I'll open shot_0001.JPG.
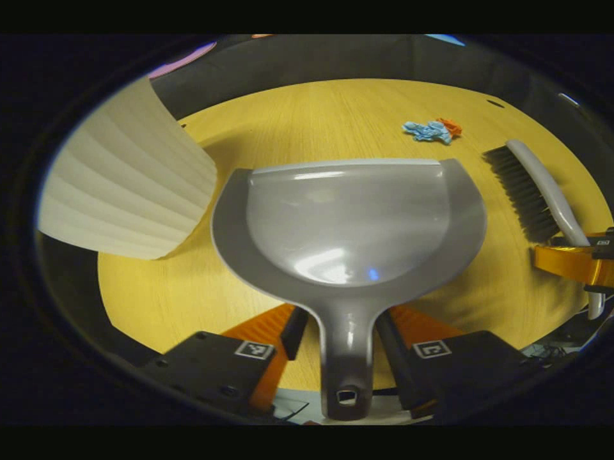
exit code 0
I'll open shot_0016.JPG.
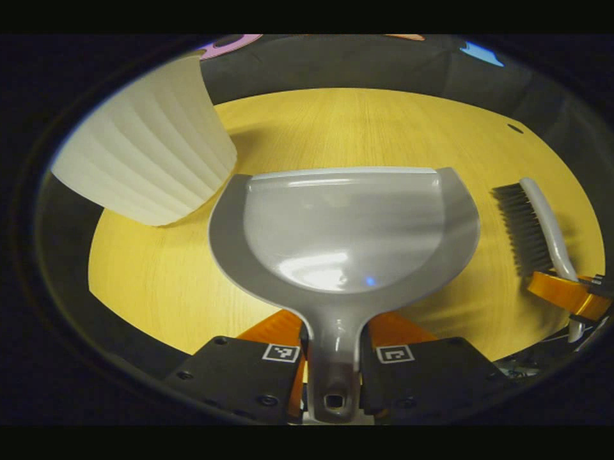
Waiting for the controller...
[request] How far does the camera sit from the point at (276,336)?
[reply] About 8.7 cm.
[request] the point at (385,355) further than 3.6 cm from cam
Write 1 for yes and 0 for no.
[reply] 1
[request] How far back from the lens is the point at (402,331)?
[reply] About 8.2 cm.
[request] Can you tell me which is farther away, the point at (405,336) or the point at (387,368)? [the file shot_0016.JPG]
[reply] The point at (405,336).
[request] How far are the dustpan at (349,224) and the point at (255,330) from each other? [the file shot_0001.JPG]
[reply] About 10.6 cm.
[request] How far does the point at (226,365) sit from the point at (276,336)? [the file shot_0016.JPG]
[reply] About 3.5 cm.
